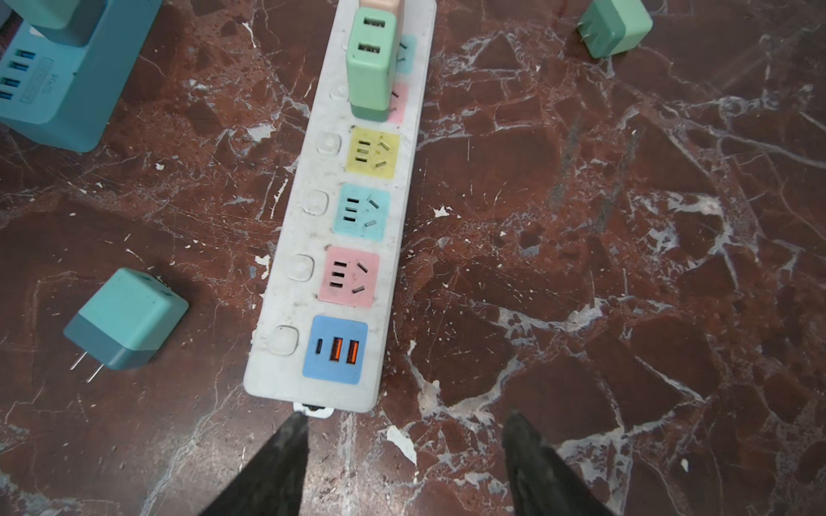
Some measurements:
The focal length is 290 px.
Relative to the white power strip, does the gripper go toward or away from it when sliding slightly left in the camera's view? toward
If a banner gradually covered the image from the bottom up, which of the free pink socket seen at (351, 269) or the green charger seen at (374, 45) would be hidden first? the free pink socket
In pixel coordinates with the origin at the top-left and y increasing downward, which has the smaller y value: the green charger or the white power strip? the green charger
